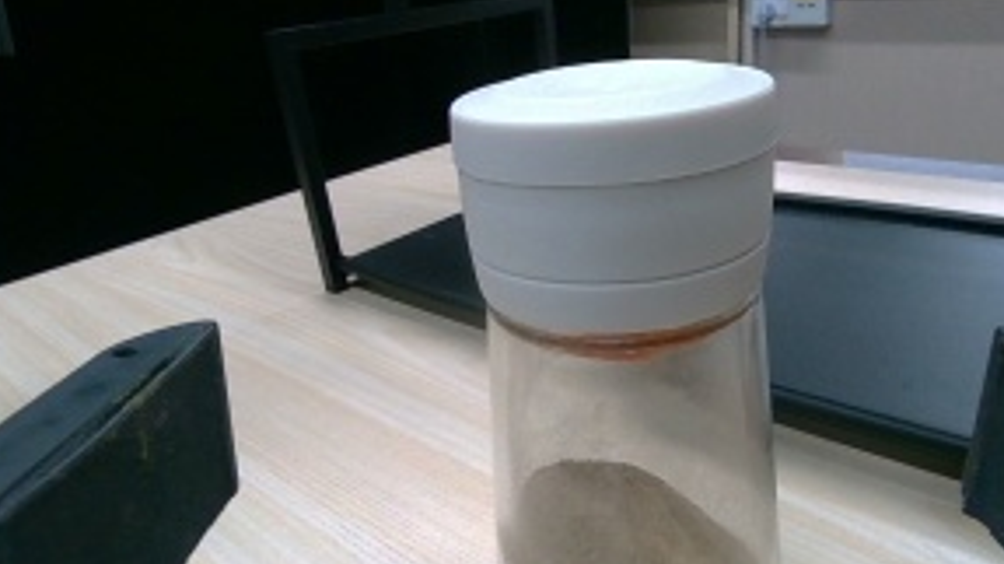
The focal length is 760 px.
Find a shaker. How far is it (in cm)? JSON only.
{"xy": [627, 383], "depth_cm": 13.7}
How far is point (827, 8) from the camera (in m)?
1.55
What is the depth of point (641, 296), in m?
0.13
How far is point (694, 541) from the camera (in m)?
0.15
